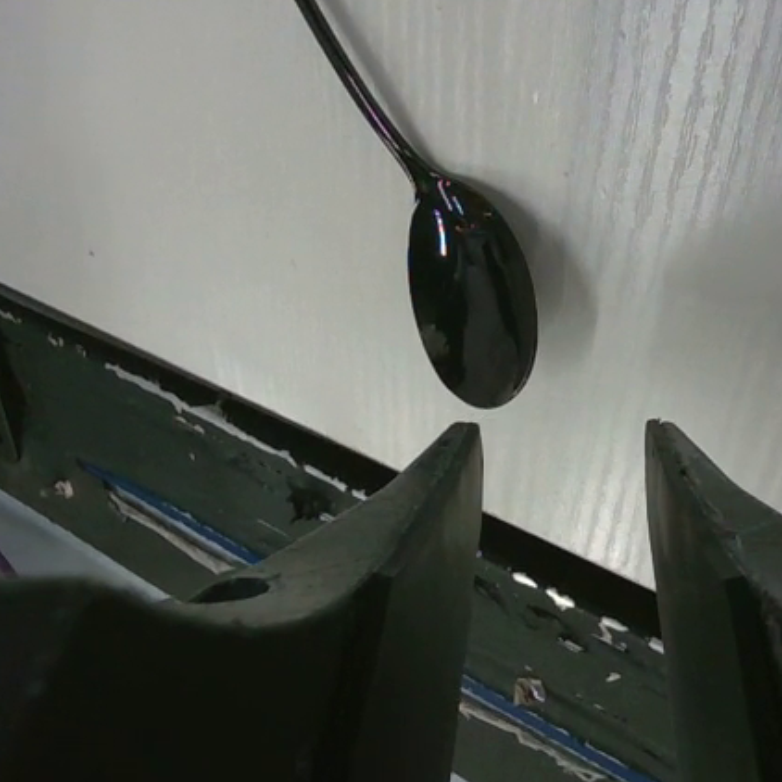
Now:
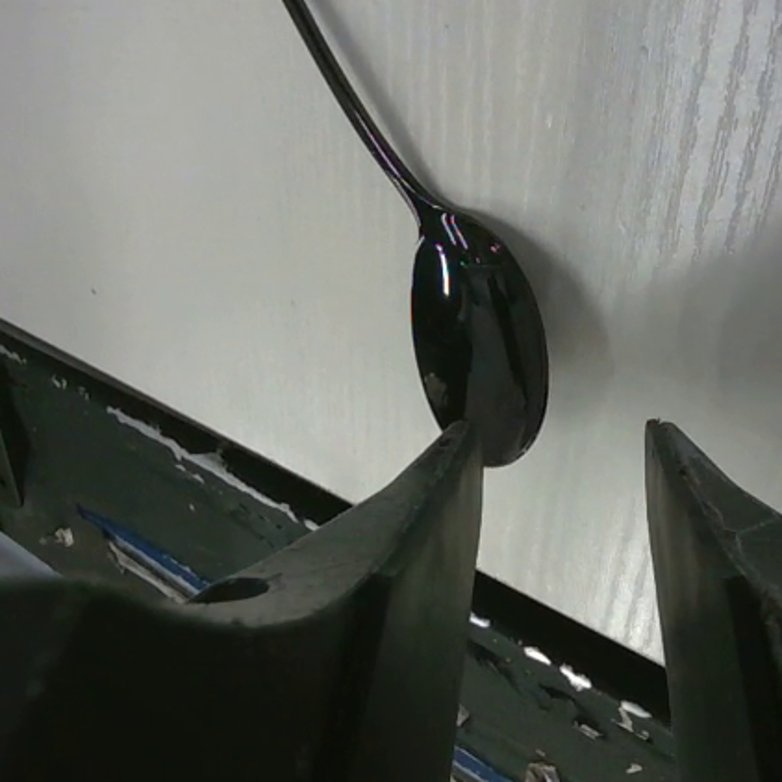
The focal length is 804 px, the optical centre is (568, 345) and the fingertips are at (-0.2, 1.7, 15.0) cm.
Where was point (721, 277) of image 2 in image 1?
[691, 238]
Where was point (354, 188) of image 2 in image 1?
[352, 154]
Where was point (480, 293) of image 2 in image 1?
[475, 255]
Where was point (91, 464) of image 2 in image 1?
[90, 418]
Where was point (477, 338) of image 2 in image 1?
[472, 295]
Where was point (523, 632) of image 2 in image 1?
[511, 559]
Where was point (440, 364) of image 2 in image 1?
[438, 316]
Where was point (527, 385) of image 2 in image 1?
[518, 337]
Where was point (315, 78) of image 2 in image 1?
[313, 54]
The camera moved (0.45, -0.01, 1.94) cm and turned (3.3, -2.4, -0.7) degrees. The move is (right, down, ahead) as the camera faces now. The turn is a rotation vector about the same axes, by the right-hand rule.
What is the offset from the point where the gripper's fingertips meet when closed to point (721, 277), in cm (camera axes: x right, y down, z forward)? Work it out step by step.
Same point in image 1: (691, 238)
Lens distortion: small
Without the rotation = (691, 238) rotated by (-3.3, 2.4, 0.7) degrees = (726, 286)
Disparity in y = 286 − 277 = 9 px, too small to triangulate
Depth by eye ≈ 14.8 cm
Right of the camera = (x − centre x) × depth ÷ focal length = (721 − 568) × 14.8 ÷ 804 = 2.8 cm
Down from the camera = (y − centre y) × depth ÷ focal length = (277 − 345) × 14.8 ÷ 804 = -1.3 cm
Offset = (right, down, depth) − fingertips = (2.8, -1.3, 14.8) − (-0.2, 1.7, 15.0) = (3.0, -3.0, -0.2) cm
Between the fingers? no
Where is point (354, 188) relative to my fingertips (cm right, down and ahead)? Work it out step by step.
Same point in image 1: (352, 154)
Lens distortion: small
Without the rotation = (352, 154) rotated by (-3.3, 2.4, 0.7) degrees = (392, 202)
Disparity in x = 392 − 354 = 38 px
Pixels from centre = 392 − 568 = -176 px
Depth = (focal length × move right − pixels from centre × move ahead) ÷ disparity = (804 × 0.45 − (-176) × 1.94) ÷ 38 = (361.8 − (-341.44)) ÷ 38 = 703.24 ÷ 38 = 18.5 cm
Right of the camera = (x − centre x) × depth ÷ focal length = (354 − 568) × 18.5 ÷ 804 = -4.9 cm
Down from the camera = (y − centre y) × depth ÷ focal length = (188 − 345) × 18.5 ÷ 804 = -3.6 cm
Offset = (right, down, depth) − fingertips = (-4.9, -3.6, 18.5) − (-0.2, 1.7, 15.0) = (-4.7, -5.3, 3.5) cm
Between the fingers? no
